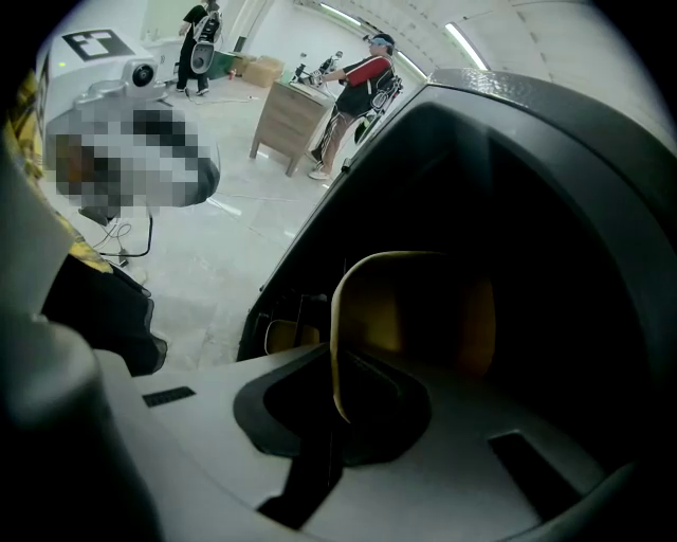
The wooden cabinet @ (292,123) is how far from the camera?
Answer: Its depth is about 101.2 centimetres.
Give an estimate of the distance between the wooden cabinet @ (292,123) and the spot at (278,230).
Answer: It's about 90.9 centimetres.
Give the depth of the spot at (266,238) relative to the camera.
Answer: The spot at (266,238) sits about 105.8 centimetres away.
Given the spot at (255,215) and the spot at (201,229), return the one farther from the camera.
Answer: The spot at (255,215) is further.
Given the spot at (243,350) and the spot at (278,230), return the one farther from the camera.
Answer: The spot at (278,230) lies farther out.
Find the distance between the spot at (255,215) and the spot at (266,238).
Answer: Somewhere around 20.6 centimetres.
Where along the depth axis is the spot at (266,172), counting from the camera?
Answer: Somewhere near 126.7 centimetres.
